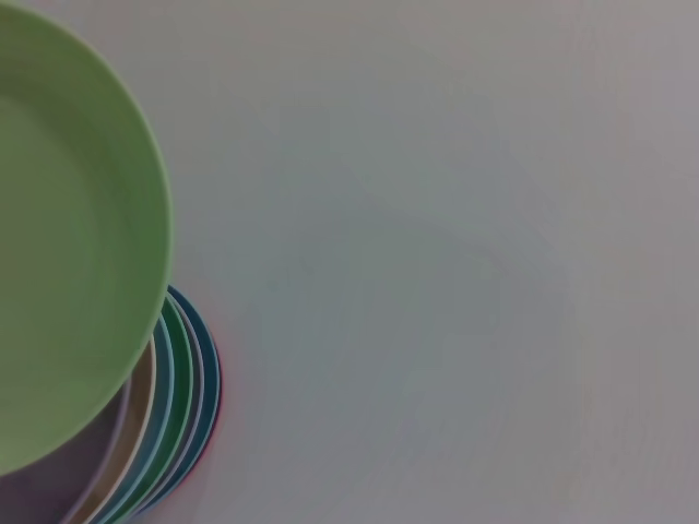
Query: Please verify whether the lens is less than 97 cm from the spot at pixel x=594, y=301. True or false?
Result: True
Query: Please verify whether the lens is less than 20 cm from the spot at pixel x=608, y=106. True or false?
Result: False
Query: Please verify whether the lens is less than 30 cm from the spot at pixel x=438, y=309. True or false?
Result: False
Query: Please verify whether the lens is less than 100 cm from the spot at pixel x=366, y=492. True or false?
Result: True
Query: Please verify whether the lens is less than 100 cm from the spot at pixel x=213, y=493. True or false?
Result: True
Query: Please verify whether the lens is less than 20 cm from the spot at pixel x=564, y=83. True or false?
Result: False
